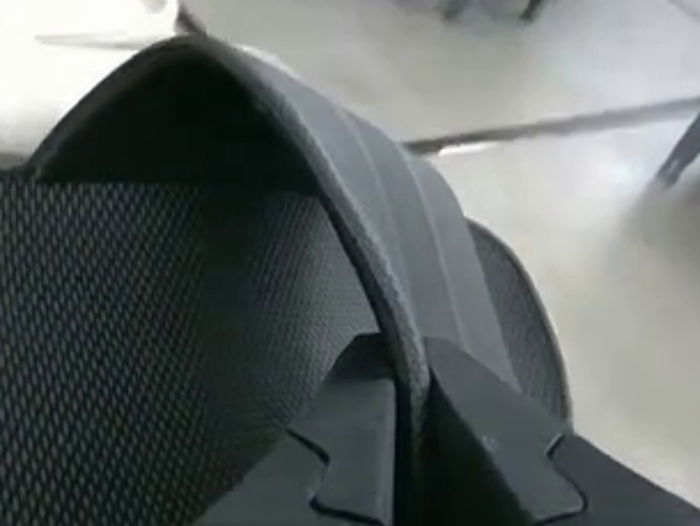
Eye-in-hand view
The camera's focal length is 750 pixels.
Input: Quick one: depth of point <382, 276>? Roughly is fine. Spell it out.
Output: Three inches
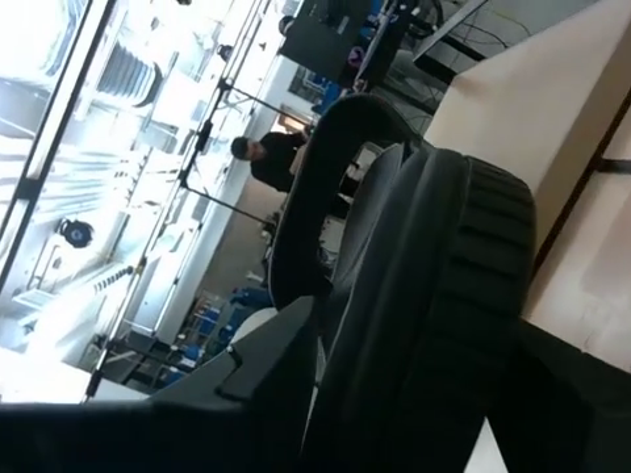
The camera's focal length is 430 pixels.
Input: Quick one: depth of point <497, 220>? Roughly is fine. Spell it out.
Output: Three inches
